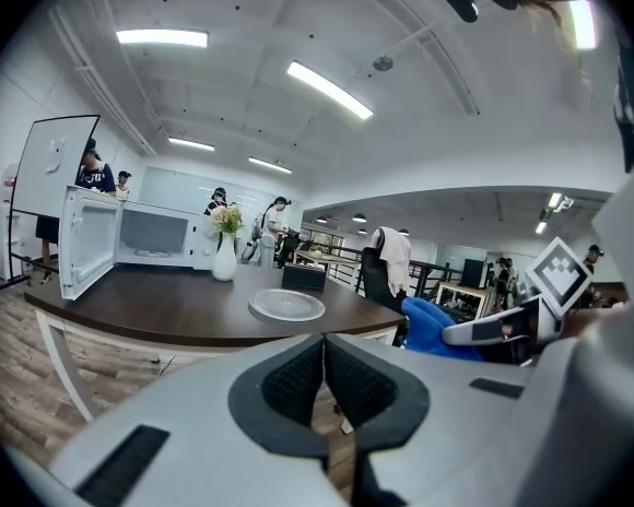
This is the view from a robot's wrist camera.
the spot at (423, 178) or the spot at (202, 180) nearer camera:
spot at (423, 178)
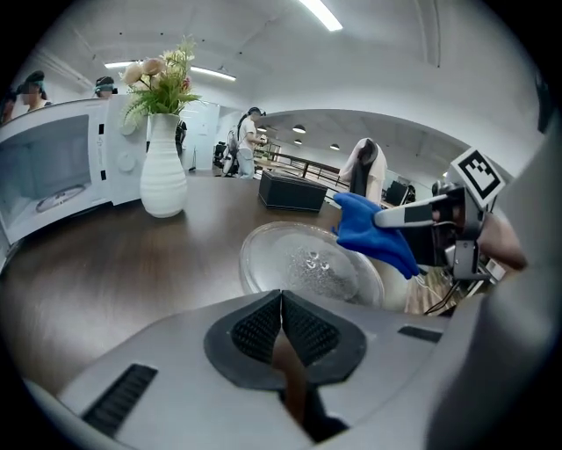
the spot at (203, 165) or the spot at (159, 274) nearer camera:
spot at (159, 274)
